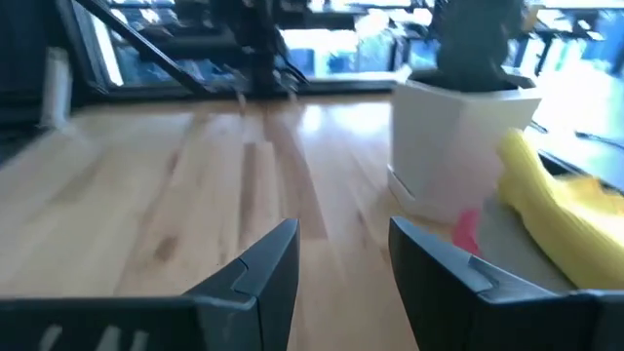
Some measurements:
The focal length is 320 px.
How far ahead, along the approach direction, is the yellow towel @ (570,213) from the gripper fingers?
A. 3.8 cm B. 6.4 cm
A.
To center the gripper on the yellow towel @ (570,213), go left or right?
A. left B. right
B.
